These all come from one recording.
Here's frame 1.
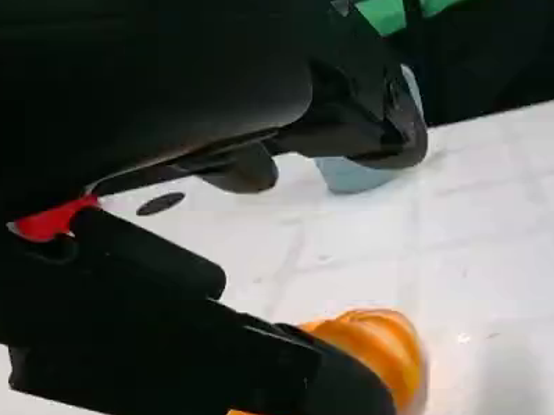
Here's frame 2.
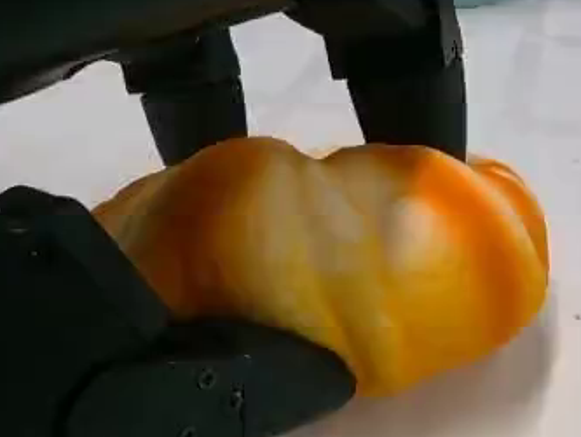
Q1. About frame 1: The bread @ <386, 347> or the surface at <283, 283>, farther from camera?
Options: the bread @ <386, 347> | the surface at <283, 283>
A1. the surface at <283, 283>

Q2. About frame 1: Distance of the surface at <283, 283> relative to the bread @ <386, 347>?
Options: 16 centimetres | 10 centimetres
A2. 16 centimetres

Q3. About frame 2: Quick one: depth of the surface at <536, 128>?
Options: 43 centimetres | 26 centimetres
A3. 26 centimetres

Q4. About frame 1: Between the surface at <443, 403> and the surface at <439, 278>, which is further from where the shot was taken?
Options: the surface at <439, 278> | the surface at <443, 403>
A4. the surface at <439, 278>

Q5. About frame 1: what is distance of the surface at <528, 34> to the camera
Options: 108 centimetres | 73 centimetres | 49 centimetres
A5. 73 centimetres

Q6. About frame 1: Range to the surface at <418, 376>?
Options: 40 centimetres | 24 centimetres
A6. 24 centimetres

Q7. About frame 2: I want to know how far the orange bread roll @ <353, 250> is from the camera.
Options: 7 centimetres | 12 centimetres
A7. 12 centimetres

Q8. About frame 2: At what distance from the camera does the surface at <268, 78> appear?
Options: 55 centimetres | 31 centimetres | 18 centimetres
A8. 31 centimetres

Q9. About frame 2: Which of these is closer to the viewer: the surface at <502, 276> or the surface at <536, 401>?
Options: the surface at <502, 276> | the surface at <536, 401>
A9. the surface at <502, 276>

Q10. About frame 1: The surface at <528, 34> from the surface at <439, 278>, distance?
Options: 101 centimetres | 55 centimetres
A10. 55 centimetres

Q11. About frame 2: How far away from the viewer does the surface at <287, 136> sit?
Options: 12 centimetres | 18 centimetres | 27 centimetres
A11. 27 centimetres

